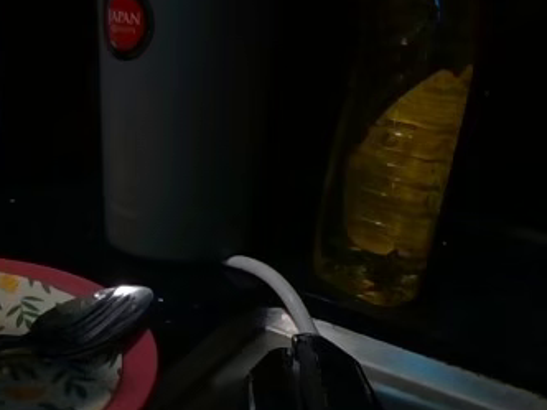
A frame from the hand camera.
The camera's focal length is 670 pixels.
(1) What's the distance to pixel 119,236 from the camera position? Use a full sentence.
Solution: The camera is separated from pixel 119,236 by 46.9 cm.
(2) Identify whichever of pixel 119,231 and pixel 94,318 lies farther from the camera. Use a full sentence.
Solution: Of pixel 119,231 and pixel 94,318, the one with the larger depth is pixel 119,231.
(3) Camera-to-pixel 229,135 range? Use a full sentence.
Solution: From where the picture was taken, pixel 229,135 is about 44.5 cm away.
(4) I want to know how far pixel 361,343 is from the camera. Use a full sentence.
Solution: Seen from the camera, pixel 361,343 lies at a depth of 43.3 cm.
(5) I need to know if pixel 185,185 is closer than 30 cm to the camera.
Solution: No
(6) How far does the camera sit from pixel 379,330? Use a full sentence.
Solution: The depth of pixel 379,330 is 43.8 cm.
